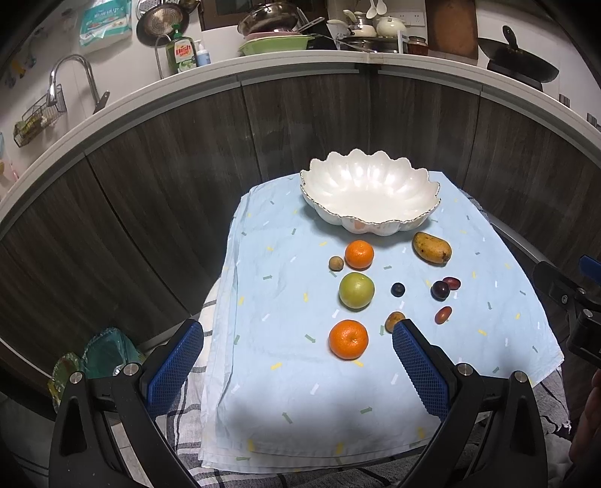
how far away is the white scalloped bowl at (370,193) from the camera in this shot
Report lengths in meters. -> The camera is 0.482 m from the white scalloped bowl at (370,193).
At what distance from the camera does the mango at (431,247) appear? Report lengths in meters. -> It's 0.324 m away.
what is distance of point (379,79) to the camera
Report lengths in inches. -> That's 21.4 in.
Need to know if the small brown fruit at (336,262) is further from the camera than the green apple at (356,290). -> Yes
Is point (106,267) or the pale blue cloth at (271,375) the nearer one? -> The pale blue cloth at (271,375) is closer.
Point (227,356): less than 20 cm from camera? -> No
